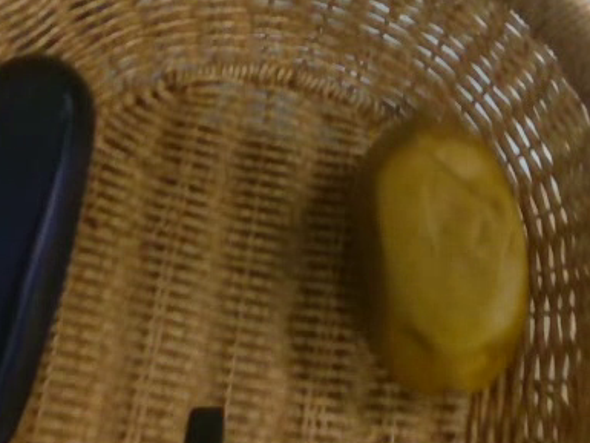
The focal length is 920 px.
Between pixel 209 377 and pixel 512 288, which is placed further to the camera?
pixel 209 377

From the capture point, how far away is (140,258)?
33.3 cm

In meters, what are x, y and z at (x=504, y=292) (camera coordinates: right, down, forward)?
(0.061, 0.021, 0.273)

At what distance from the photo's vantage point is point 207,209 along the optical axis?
13.42 inches

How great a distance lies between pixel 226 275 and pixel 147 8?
0.343 feet

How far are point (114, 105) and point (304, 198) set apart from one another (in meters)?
0.08

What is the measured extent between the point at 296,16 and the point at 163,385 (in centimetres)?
14.8

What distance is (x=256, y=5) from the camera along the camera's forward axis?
0.35m

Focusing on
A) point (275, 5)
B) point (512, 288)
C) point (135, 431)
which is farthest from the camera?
point (275, 5)

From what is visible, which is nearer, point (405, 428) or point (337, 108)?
point (405, 428)

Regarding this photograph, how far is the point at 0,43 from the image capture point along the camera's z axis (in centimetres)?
32.5

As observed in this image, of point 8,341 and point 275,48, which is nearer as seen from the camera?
point 8,341

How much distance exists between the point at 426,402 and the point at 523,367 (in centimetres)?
3.5

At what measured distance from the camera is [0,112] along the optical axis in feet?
1.00

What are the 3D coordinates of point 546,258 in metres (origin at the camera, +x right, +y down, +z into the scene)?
(0.086, 0.013, 0.320)

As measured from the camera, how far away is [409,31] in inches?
13.59

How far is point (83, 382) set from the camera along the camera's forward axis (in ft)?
1.03

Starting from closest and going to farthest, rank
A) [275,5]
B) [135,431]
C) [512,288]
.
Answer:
[512,288], [135,431], [275,5]

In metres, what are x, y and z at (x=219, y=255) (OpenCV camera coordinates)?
(-0.027, 0.012, 0.334)

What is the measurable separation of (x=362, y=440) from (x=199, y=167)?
11.7 centimetres

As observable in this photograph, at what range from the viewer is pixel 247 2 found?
354 mm

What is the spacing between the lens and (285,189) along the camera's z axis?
34.6 cm

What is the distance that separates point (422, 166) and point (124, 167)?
0.12 m
